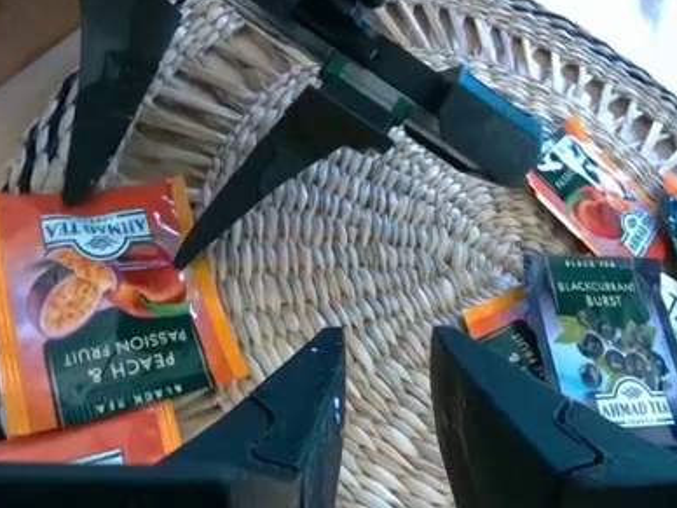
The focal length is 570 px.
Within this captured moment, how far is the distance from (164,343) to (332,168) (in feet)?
0.320

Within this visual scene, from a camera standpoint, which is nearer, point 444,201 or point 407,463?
point 407,463

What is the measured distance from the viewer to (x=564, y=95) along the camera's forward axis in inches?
12.24

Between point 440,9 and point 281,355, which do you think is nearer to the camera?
point 281,355

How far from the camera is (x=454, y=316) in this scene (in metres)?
0.210

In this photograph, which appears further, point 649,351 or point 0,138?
point 649,351

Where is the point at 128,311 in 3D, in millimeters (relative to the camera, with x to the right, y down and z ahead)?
(-63, 17, 167)

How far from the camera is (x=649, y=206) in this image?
0.285m

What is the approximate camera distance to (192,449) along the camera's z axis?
61mm

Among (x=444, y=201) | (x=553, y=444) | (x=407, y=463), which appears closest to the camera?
(x=553, y=444)

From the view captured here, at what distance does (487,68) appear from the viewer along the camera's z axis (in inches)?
11.65

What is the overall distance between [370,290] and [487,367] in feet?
0.387

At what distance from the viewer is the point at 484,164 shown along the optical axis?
7.73 inches

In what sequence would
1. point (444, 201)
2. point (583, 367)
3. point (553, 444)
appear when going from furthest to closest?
1. point (444, 201)
2. point (583, 367)
3. point (553, 444)

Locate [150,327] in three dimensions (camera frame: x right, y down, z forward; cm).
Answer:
(-5.6, 2.2, 16.7)

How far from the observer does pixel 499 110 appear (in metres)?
0.187

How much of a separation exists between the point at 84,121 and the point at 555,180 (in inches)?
7.87

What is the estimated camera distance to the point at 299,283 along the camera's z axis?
0.192 m

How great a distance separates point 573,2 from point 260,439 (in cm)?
39.5

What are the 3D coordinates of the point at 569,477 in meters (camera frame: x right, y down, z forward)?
(0.023, 0.022, 0.056)

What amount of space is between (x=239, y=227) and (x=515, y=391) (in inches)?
5.30

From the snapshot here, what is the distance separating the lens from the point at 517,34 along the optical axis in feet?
1.038

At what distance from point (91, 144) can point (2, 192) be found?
0.101ft
